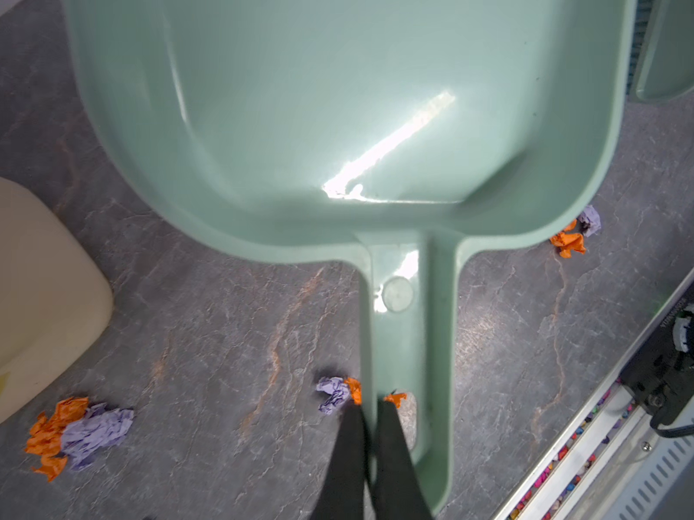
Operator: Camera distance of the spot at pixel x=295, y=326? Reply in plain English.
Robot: I'd say 30.8 cm.
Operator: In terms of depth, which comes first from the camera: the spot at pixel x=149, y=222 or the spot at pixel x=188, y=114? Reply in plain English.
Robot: Should be the spot at pixel x=188, y=114.
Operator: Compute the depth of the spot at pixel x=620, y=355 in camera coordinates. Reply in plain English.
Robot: It's roughly 31.6 cm from the lens.
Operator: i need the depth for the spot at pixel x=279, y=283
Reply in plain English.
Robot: Depth: 31.1 cm.
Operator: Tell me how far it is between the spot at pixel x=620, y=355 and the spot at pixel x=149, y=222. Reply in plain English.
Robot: Roughly 53.0 cm.
